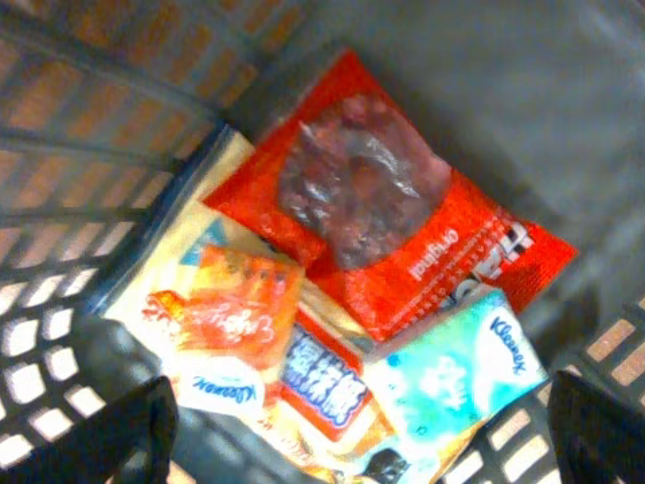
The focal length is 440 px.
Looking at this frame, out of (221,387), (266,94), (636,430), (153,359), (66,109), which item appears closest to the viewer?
(636,430)

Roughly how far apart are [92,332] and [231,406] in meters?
0.12

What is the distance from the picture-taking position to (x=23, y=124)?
0.15 metres

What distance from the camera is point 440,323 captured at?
20.4 centimetres

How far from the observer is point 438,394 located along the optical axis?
20.0 centimetres

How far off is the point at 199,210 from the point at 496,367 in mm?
173

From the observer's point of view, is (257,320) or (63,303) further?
(63,303)

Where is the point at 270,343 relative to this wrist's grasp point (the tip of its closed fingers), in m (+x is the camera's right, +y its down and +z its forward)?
(-0.033, 0.014, 0.114)

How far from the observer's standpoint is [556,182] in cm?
23.3

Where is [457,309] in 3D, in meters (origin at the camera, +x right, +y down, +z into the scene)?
(0.066, 0.033, 0.207)

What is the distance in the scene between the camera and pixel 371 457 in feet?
0.74

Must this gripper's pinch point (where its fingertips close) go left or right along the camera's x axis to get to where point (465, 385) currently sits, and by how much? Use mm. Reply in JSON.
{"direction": "right", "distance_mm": 58}

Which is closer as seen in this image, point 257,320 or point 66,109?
point 66,109

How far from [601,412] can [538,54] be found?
0.714ft

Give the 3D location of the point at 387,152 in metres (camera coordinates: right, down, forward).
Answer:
(0.033, -0.045, 0.219)

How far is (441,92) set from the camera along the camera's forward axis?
0.24 metres

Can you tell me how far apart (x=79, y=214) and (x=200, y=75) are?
0.08 m

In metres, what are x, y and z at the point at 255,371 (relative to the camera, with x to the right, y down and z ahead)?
(-0.030, 0.060, 0.206)

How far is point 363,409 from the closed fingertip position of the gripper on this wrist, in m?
0.14

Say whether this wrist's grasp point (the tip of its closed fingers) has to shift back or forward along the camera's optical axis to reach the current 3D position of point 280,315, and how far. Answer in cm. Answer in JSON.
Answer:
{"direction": "forward", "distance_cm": 11.8}

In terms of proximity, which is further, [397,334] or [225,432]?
[225,432]

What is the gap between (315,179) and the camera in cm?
22.2

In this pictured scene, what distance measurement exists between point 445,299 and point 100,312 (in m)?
0.20

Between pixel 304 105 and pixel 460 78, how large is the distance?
8.8 cm

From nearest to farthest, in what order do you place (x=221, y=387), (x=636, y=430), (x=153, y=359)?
(x=636, y=430), (x=221, y=387), (x=153, y=359)

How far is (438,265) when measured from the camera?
0.702ft

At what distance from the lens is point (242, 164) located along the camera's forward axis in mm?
229
